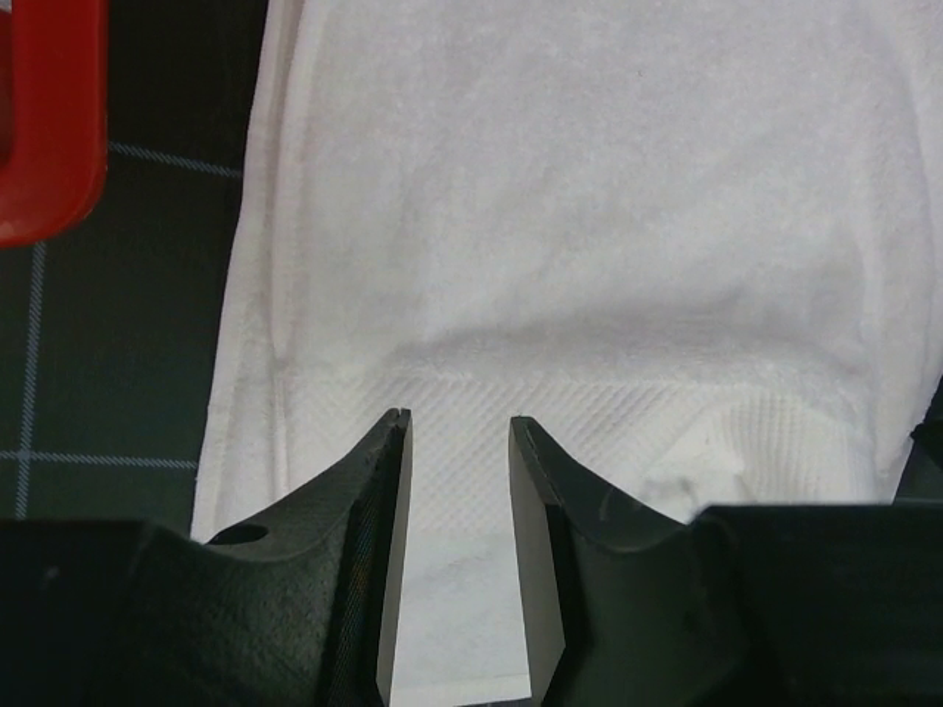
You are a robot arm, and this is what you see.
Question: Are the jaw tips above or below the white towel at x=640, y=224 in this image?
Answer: below

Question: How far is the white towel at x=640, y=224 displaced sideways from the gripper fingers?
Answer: right: 7.8 cm

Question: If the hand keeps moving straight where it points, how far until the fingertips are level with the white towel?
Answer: 12.5 cm

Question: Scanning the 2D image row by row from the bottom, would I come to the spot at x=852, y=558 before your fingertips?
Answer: yes

